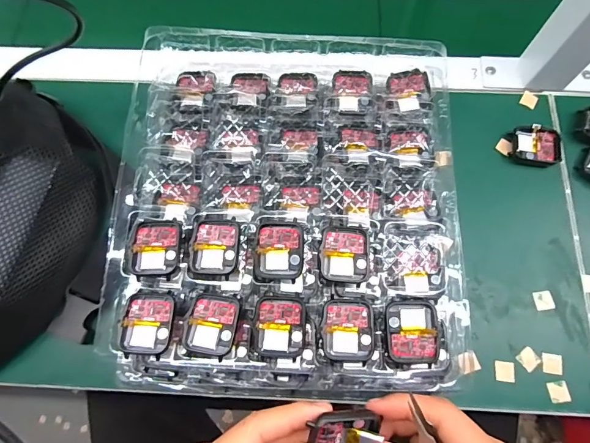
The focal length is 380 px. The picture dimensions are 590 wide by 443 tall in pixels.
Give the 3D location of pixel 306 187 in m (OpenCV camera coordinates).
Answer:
(0.010, -0.028, 0.315)

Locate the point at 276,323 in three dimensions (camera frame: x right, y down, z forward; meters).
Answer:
(-0.014, 0.076, 0.281)

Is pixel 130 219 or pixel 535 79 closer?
pixel 130 219

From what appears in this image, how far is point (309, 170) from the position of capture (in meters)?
0.319

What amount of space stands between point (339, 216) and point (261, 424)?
162 millimetres

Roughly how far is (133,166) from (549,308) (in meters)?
0.368

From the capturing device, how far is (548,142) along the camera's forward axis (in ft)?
1.188

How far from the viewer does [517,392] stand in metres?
0.305

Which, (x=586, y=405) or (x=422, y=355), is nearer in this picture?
(x=422, y=355)

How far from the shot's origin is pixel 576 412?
304mm

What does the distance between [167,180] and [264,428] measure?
201mm

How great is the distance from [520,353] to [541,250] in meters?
0.095

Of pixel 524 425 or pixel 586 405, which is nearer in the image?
pixel 586 405

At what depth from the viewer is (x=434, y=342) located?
0.893 feet

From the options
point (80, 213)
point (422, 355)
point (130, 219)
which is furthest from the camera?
point (80, 213)

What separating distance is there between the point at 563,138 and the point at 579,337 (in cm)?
18.8

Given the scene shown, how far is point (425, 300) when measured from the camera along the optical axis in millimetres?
281

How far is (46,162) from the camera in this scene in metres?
0.313

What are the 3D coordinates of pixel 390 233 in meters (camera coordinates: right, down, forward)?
(0.076, 0.010, 0.302)

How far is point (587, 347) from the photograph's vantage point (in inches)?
12.34

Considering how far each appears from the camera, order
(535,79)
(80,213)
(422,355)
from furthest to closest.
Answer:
(535,79), (80,213), (422,355)

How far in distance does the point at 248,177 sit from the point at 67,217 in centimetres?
16.2

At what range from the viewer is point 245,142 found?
1.071 feet
